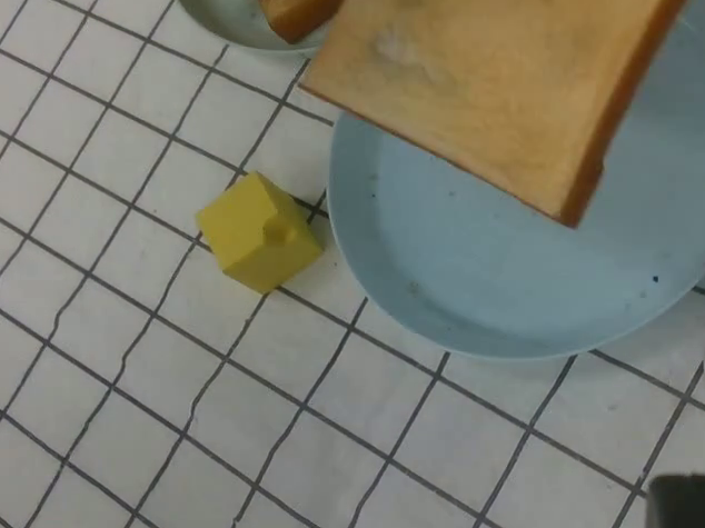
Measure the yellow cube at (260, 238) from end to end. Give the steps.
Real span: about 4.7 cm
Edge pixels: (224, 193), (291, 276)
Span in pixels = sqrt((291 - 224)^2 + (276 - 193)^2) = 107 px
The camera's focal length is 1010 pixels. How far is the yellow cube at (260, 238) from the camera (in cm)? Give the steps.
Distance from the camera = focal length * real span / span in pixels = 1010 * 4.7 / 107 = 44.4 cm
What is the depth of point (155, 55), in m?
0.532
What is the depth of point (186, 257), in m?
0.487
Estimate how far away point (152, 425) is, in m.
0.465
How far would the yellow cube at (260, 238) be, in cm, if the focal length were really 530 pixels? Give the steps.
Distance from the camera = focal length * real span / span in pixels = 530 * 4.7 / 107 = 23.3 cm
